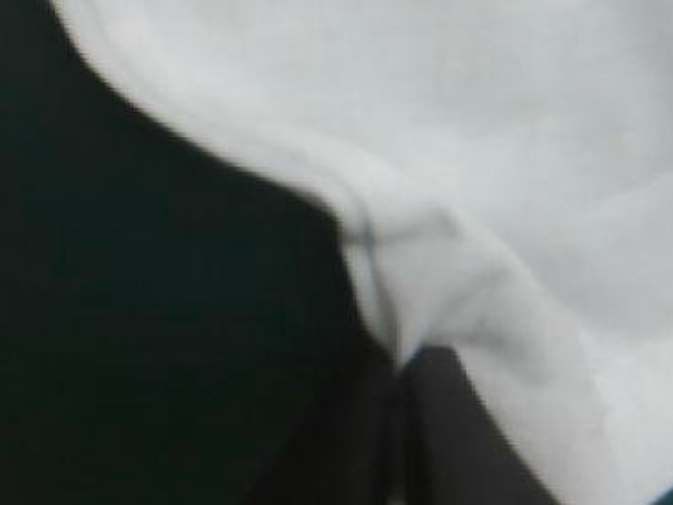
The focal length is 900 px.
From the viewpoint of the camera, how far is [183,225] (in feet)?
0.373

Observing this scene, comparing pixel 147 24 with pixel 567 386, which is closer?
pixel 147 24

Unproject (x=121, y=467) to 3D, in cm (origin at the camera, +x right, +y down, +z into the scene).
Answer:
(-3.0, 3.0, 13.3)

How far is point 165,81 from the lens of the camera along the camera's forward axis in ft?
0.333

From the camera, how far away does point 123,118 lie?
0.104 metres

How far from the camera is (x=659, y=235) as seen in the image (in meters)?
0.130

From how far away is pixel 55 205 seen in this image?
10.9 cm

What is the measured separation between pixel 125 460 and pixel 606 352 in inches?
2.84

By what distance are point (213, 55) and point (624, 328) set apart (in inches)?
2.99

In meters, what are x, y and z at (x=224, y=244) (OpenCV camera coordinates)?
(-0.014, -0.001, 0.116)

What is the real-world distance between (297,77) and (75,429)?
0.057 metres

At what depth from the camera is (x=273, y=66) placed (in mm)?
104

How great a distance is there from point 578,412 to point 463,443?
0.175ft

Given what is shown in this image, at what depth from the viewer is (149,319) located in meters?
0.120

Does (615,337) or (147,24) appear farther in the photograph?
(615,337)

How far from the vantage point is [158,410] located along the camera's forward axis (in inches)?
5.04

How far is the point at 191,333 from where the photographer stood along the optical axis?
0.122m

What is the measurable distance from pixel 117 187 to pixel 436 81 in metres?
0.040

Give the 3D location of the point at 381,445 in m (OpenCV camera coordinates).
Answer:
(0.005, 0.020, 0.097)
